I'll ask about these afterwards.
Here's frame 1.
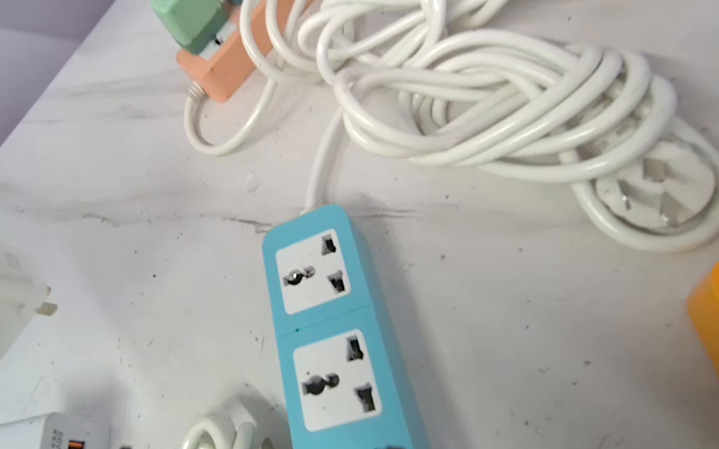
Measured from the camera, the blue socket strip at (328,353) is 20.8 centimetres away.
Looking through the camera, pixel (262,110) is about 29.9 centimetres away.
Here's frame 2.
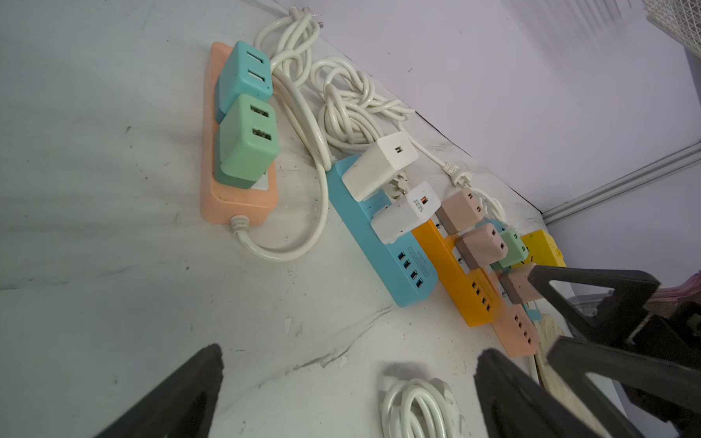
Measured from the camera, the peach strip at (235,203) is 18.6 centimetres away.
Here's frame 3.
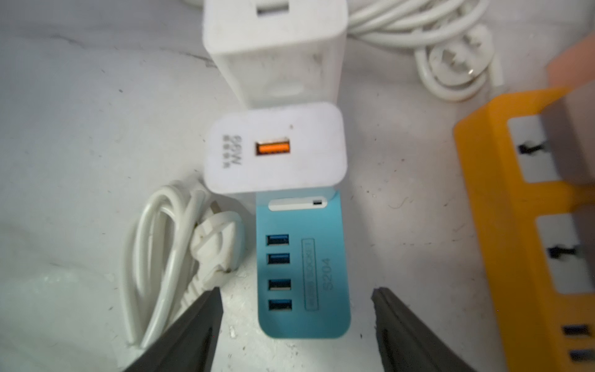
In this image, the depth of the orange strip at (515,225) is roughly 10.7 centimetres.
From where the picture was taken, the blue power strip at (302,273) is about 11.2 centimetres away.
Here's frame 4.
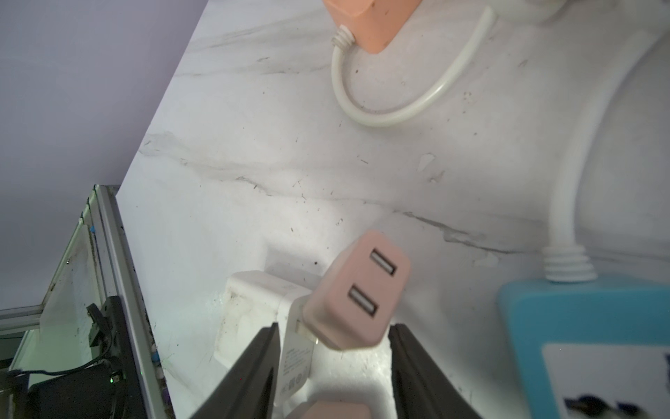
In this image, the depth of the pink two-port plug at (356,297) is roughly 8.7 centimetres.
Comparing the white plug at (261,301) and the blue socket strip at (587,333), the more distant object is the white plug.
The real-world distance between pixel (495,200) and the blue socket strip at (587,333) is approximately 5.6 centimetres.
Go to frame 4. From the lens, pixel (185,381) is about 21.2 centimetres away.
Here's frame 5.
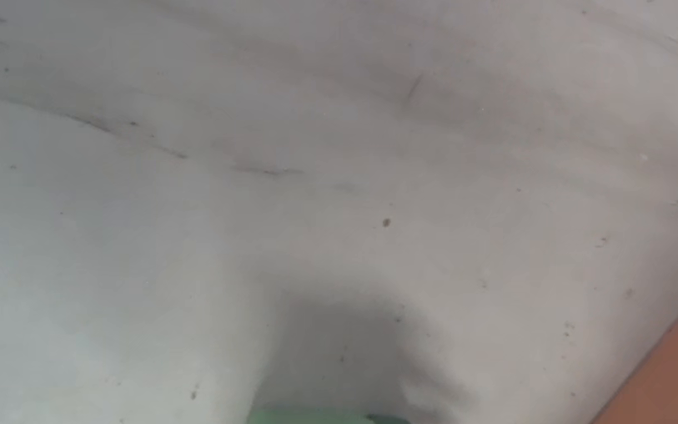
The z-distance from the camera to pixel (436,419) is 17.2 centimetres.
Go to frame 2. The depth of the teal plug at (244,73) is 17.7 centimetres.
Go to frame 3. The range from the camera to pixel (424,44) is 13.4 centimetres.
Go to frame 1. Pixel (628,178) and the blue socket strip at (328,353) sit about 13.7 centimetres from each other.
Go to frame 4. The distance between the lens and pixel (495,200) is 11.2 centimetres.
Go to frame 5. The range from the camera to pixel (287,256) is 15.0 centimetres.
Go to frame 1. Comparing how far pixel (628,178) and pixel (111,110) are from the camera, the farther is pixel (111,110).
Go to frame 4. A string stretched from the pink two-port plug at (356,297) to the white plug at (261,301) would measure 7.3 centimetres.
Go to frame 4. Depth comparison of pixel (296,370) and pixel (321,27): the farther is pixel (321,27).
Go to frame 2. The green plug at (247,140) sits 15.7 centimetres from the camera.
